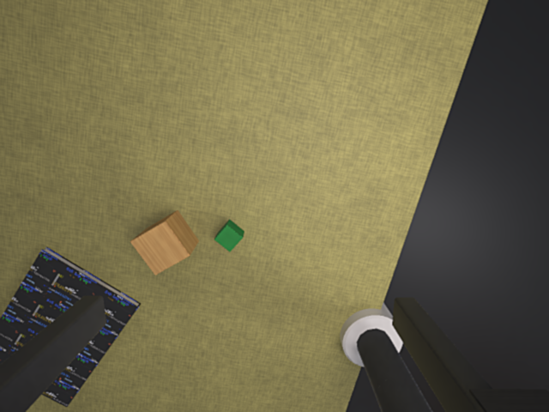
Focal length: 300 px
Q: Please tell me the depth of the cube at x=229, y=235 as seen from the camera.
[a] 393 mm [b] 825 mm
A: [a]
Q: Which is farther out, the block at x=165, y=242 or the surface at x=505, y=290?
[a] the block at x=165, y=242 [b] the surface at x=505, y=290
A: [b]
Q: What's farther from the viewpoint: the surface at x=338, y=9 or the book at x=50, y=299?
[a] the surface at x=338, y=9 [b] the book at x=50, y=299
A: [b]
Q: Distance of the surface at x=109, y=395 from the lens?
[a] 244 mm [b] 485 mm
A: [b]
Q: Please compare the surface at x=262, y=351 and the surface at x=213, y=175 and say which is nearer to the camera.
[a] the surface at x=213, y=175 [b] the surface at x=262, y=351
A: [a]
